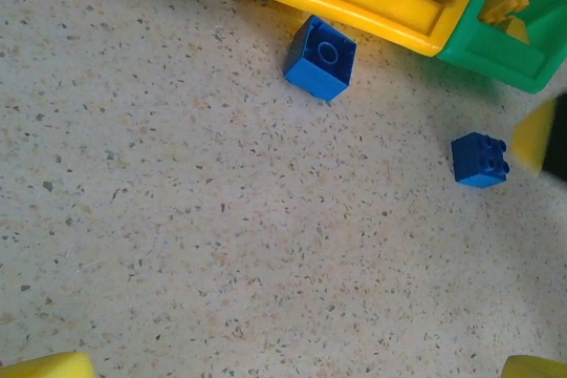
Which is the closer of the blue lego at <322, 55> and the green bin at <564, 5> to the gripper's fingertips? the blue lego
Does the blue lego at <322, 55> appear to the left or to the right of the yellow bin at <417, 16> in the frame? left
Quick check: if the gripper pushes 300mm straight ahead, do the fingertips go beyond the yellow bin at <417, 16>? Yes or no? yes
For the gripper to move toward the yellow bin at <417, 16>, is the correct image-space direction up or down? up
